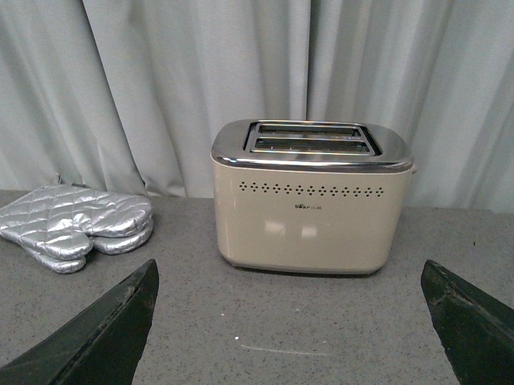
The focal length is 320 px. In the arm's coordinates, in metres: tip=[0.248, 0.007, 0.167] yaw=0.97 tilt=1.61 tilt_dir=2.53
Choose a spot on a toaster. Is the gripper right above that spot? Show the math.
Toaster: pixel (312, 201)
Spot straight below the gripper: below the picture
Error right in the picture ~ 0.057 m
Error up in the picture ~ 0.261 m
Picture right, in the arm's axes = (cos(yaw), sin(yaw)) = (cos(0.97), sin(0.97)) = (0.565, 0.825)
Picture up, in the arm's axes = (-sin(yaw), cos(yaw)) = (-0.825, 0.565)
Move = error right * picture right + error up * picture up = 0.057 * (0.565, 0.825) + 0.261 * (-0.825, 0.565) = (-0.183, 0.194) m
New position = tip + move = (0.248, 0.007) + (-0.183, 0.194) = (0.065, 0.201) m
Length of the move = sqrt((-0.183)**2 + 0.194**2) = 0.267 m
Lined up (within 0.02 m)? 0.267 >= 0.02, so no
